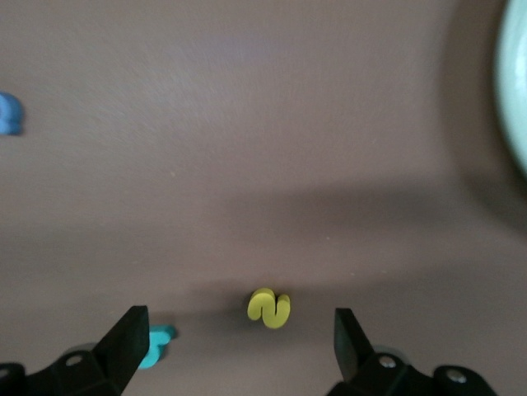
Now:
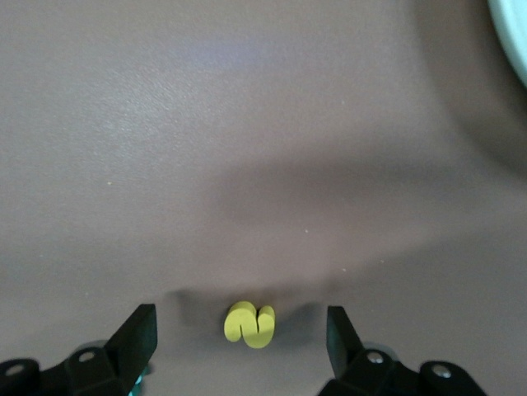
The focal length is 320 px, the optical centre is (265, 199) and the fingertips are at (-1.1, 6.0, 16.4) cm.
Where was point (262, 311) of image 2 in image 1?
[280, 298]
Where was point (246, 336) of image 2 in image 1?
[265, 316]
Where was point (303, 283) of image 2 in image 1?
[317, 279]
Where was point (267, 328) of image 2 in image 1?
[283, 313]
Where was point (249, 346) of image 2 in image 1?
[266, 326]
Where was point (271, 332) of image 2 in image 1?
[286, 316]
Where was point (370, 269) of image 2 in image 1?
[374, 277]
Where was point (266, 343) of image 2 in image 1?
[281, 325]
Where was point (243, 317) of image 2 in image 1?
[265, 300]
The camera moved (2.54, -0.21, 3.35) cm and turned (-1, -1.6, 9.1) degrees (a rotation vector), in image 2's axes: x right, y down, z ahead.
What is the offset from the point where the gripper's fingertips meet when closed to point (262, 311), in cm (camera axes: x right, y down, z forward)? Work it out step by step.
Match in image 1: (280, 298)
Lens distortion: small
With the camera's turn undone = (280, 298) rotated by (1, 1.6, -9.1) degrees = (304, 288)
Parallax in x = 304 - 262 = 42 px
Pixels from centre = 304 - 265 = 39 px
Depth = (focal length * move right - pixels from centre * move ahead) / parallax = (320 * 2.54 - 39 * 3.35) / 42 = (812.8 - 130.65) / 42 = 682.15 / 42 = 16.2 cm
Right of the camera = (x - centre x) * depth / focal length = (262 - 265) * 16.2 / 320 = -0.2 cm
Down from the camera = (y - centre y) * depth / focal length = (311 - 199) * 16.2 / 320 = 5.7 cm
From the fingertips = (right, down, depth) - fingertips = (-0.2, 5.7, 16.2) - (-1.1, 6.0, 16.4) = (0.9, -0.3, -0.2) cm
If I closed now, would that point be between the fingertips? yes
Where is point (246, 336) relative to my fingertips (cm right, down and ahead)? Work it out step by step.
Match in image 1: (265, 316)
Lens distortion: small
With the camera's turn undone = (265, 316) rotated by (1, 1.6, -9.1) degrees = (292, 308)
Parallax in x = 292 - 246 = 46 px
Pixels from centre = 292 - 265 = 27 px
Depth = (focal length * move right - pixels from centre * move ahead) / parallax = (320 * 2.54 - 27 * 3.35) / 46 = (812.8 - 90.45) / 46 = 722.35 / 46 = 15.7 cm
Right of the camera = (x - centre x) * depth / focal length = (246 - 265) * 15.7 / 320 = -0.9 cm
Down from the camera = (y - centre y) * depth / focal length = (336 - 199) * 15.7 / 320 = 6.7 cm
From the fingertips = (right, down, depth) - fingertips = (-0.9, 6.7, 15.7) - (-1.1, 6.0, 16.4) = (0.2, 0.7, -0.7) cm
If I closed now, would that point be between the fingertips? yes
